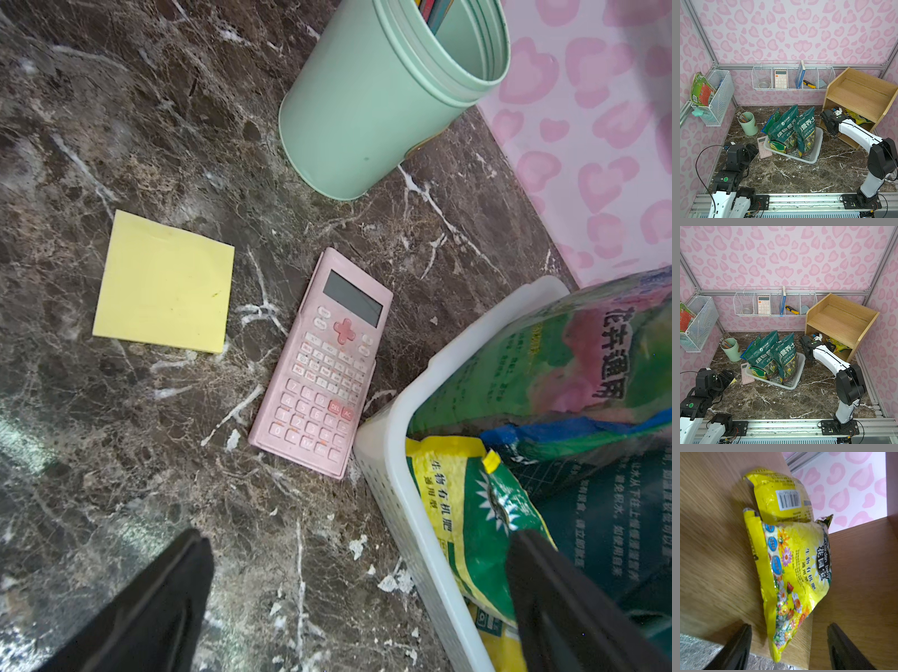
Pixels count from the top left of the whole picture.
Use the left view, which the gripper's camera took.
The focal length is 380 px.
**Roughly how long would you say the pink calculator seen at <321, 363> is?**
0.160 m

